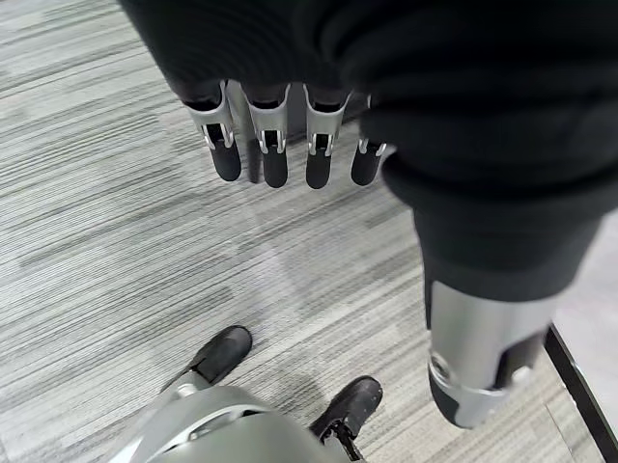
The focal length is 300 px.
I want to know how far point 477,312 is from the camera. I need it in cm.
6.3

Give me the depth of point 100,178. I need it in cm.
59.9

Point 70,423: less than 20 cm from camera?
No

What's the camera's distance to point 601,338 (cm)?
56.9

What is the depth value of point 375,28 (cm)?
4.6

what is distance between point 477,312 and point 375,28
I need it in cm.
5.6

